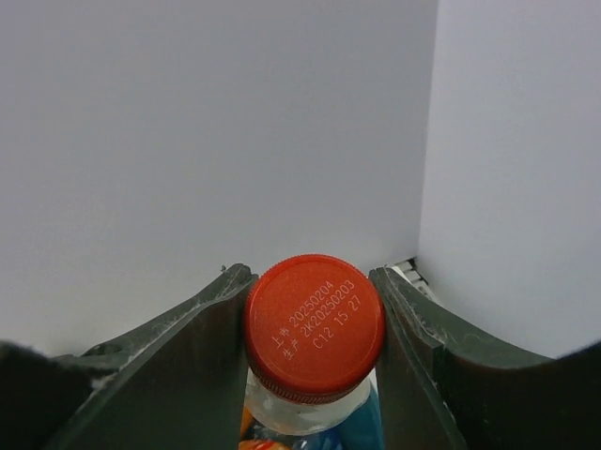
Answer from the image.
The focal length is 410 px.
the spot at (566, 93) depth from viewpoint (centimeters) = 39.3
the spot at (116, 334) depth (from camera) (centimeters) = 65.9
deeper of the spot at (440, 302) and the spot at (24, 276) = spot at (440, 302)
sensor-to-spot at (300, 352) distance (centimeters) = 10.0
distant one of the spot at (81, 268), the spot at (409, 259) = spot at (409, 259)
the spot at (81, 268) distance from the spot at (440, 302) (centimeters) = 60.1
